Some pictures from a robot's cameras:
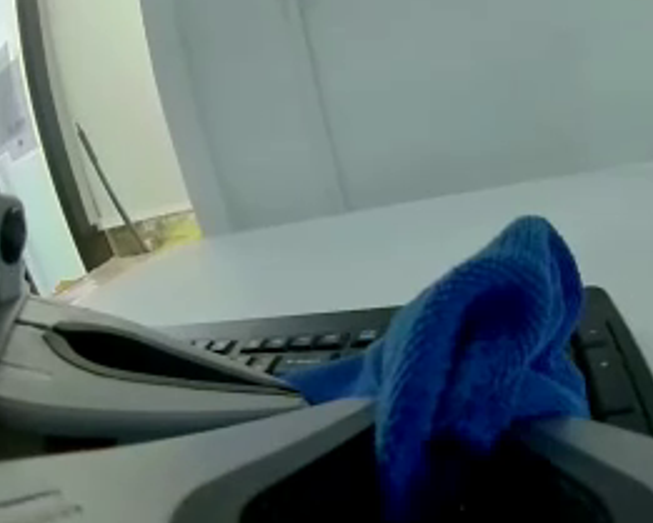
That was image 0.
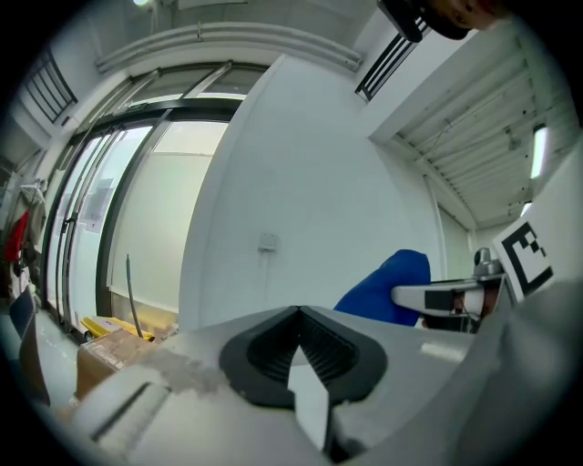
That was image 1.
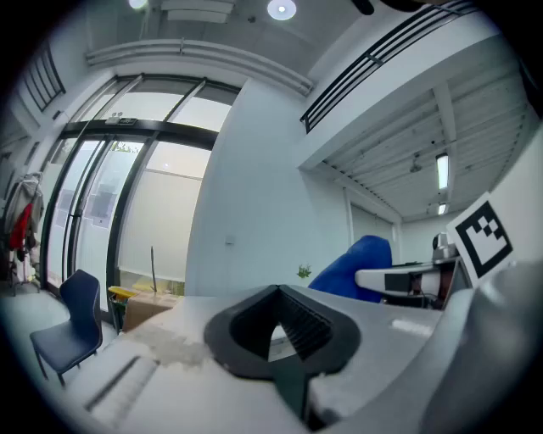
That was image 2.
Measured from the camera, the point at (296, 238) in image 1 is 26.6 inches away.
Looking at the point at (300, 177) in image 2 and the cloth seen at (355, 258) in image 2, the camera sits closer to the cloth seen at (355, 258) in image 2.
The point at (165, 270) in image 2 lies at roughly 42.5 inches from the camera.
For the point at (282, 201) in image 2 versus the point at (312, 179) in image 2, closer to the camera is the point at (282, 201) in image 2.
